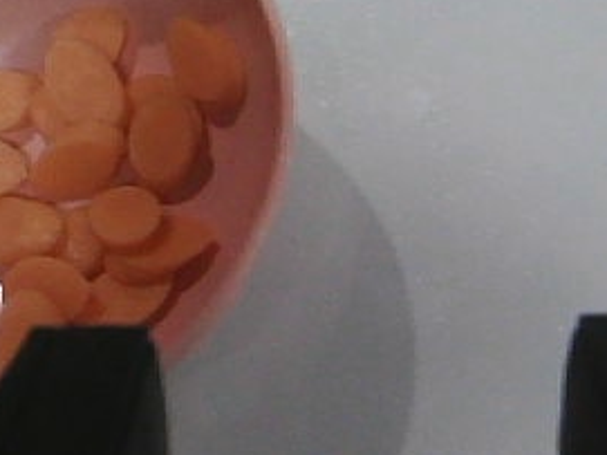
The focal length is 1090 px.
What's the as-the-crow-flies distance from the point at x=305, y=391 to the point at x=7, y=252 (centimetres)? 7.9 centimetres
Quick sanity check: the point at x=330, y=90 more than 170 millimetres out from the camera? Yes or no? Yes
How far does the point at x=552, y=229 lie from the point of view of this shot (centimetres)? 26.8 centimetres
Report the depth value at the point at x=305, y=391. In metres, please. 0.268 metres
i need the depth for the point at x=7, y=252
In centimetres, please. 27.0 centimetres
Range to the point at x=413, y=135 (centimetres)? 27.9 centimetres
